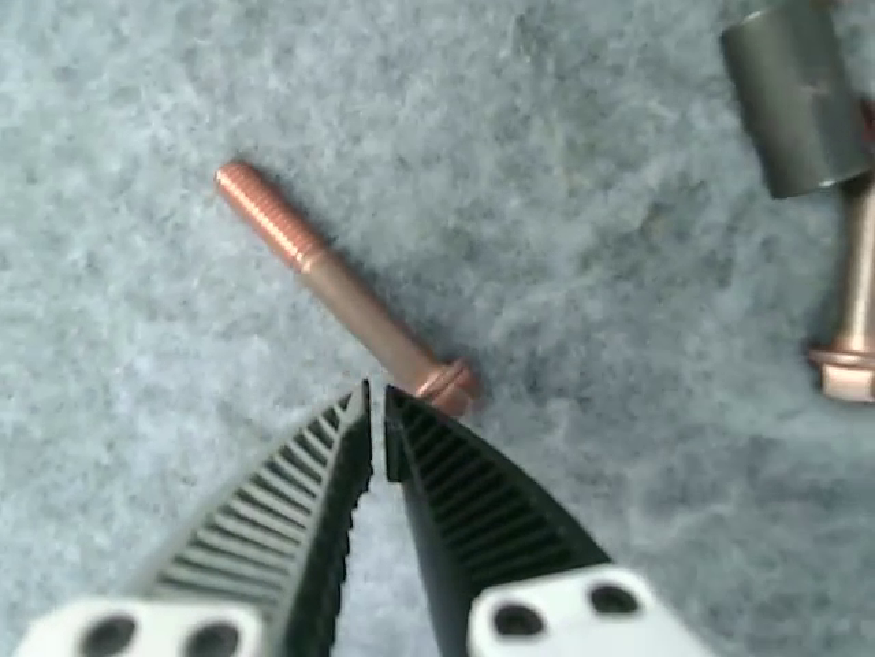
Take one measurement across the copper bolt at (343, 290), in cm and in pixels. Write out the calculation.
Real size ~ 8.7 cm
Edge pixels: (216, 173), (469, 408)
Apparent size = sqrt((469 - 216)**2 + (408 - 173)**2) = 345 px
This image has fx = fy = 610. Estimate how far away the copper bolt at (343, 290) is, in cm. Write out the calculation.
Distance = focal length * real size / apparent size = 610 * 8.7 / 345 = 15.4 cm
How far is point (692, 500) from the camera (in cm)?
14.6
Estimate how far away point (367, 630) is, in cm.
16.6
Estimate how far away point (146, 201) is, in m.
0.171
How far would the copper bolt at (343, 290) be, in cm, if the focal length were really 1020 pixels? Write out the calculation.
Distance = focal length * real size / apparent size = 1020 * 8.7 / 345 = 25.7 cm
